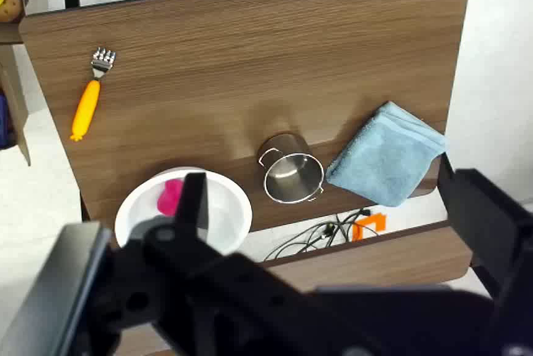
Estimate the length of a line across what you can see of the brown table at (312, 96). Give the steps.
Real size ≈ 64.1 cm
Edges: (60, 135), (454, 75)
Size in pixels = √((454 − 60)² + (135 − 75)²) = 399 px
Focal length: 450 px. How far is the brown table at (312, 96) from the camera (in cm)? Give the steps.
Distance from the camera = focal length × real size / size in pixels = 450 × 64.1 / 399 = 72.3 cm
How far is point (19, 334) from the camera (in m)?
0.080
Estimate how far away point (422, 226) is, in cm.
78.8
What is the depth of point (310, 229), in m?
1.875
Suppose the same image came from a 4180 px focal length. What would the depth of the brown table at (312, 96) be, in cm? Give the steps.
Distance from the camera = focal length × real size / size in pixels = 4180 × 64.1 / 399 = 671.5 cm
